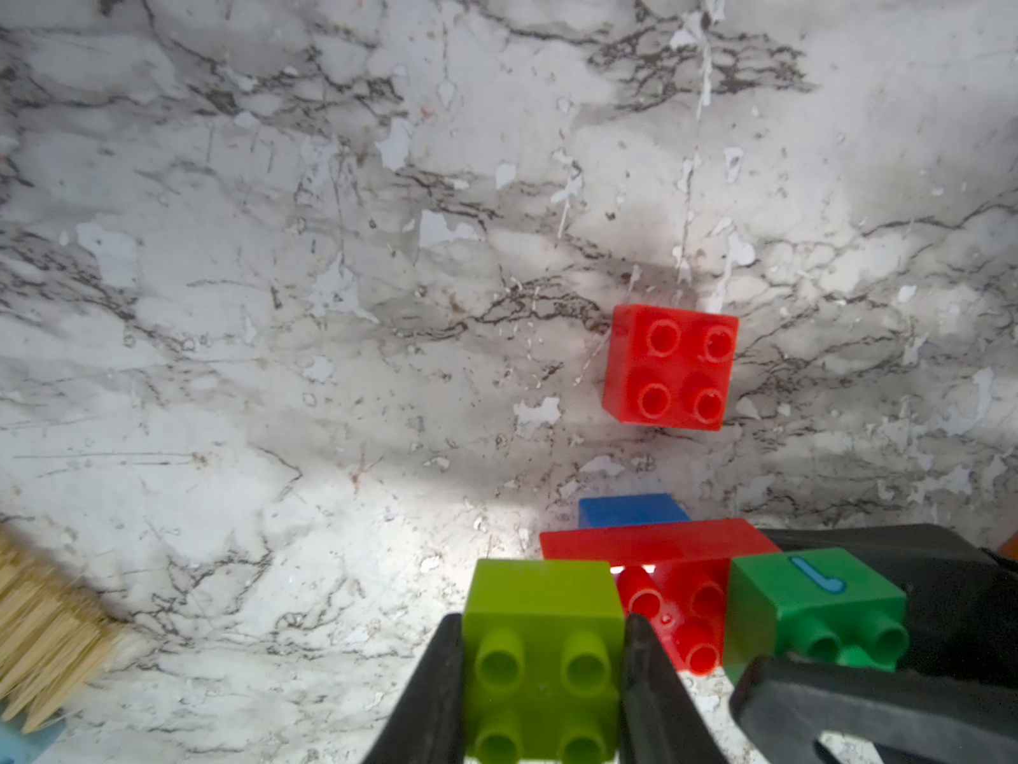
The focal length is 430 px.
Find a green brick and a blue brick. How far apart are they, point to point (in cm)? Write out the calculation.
Green brick: at (815, 606), depth ≈ 9.1 cm
Blue brick: at (650, 507), depth ≈ 13.9 cm
Gap in the image plane ≈ 2.4 cm
Depth gap = 13.9 − 9.1 = 4.8 cm
Total distance = √(gap in the image plane² + depth gap²) = √(2.4² + 4.8²) = 5.4 cm
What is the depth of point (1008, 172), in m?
0.145
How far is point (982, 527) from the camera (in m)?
0.168
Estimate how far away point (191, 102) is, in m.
0.115
